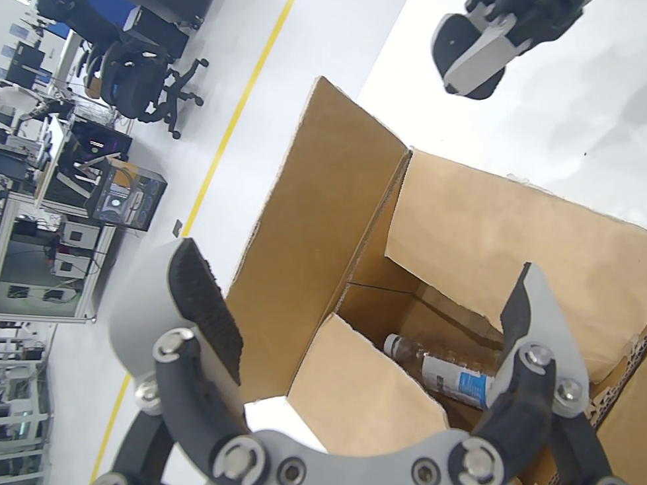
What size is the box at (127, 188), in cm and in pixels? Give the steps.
Real size ≈ 51.2 cm
Edges: (114, 225), (136, 166)
Size in the image = sqrt((136 - 114)^2 + (225 - 166)^2) = 63 px
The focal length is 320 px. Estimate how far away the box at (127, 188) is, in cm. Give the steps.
Distance from the camera = focal length * real size / size in the image = 320 * 51.2 / 63 = 260.1 cm
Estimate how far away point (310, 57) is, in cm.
175.7
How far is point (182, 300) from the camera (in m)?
0.09
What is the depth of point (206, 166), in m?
2.21
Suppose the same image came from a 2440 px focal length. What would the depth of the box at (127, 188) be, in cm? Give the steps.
Distance from the camera = focal length * real size / size in the image = 2440 * 51.2 / 63 = 1983.0 cm
